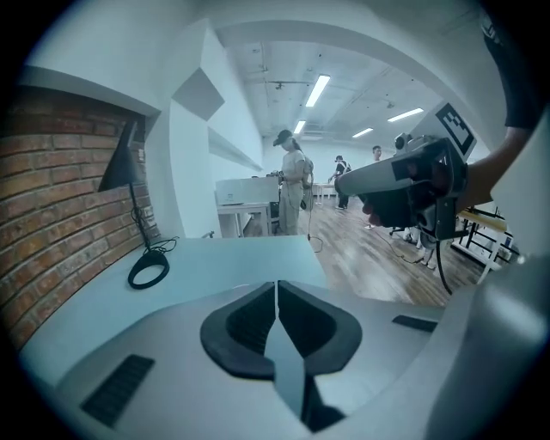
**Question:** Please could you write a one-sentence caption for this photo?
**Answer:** A wide-angle view from a gripper shows people at work in a bright room with a wooden floor.

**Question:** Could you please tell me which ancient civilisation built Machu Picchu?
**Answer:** The Inca

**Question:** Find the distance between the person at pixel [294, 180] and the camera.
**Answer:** 1.54 meters.

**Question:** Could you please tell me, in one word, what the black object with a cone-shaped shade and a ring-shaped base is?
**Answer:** Lamp

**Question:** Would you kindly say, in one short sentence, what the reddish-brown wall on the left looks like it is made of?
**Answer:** The wall looks like it is made of bricks.

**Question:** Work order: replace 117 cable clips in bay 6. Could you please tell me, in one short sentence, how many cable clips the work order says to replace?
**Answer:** The work order says to replace 117 cable clips.

